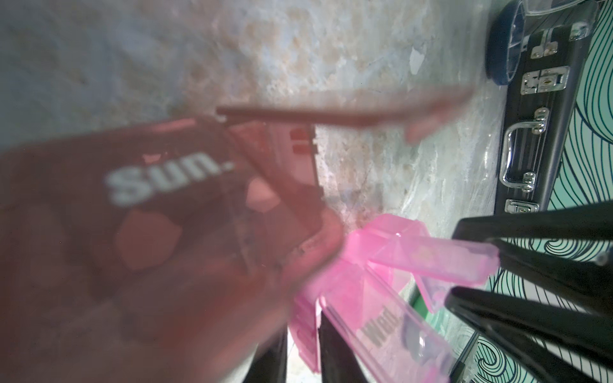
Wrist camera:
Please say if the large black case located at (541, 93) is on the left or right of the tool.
right
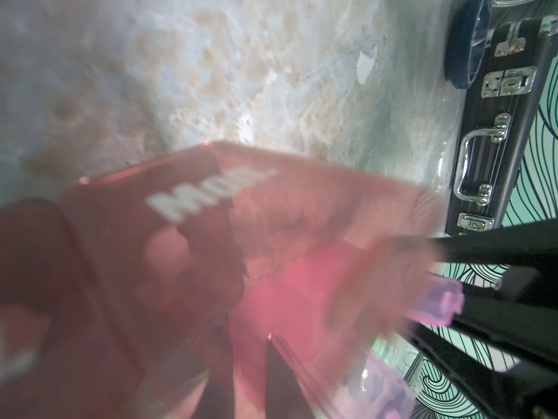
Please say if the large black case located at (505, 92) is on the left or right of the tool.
right
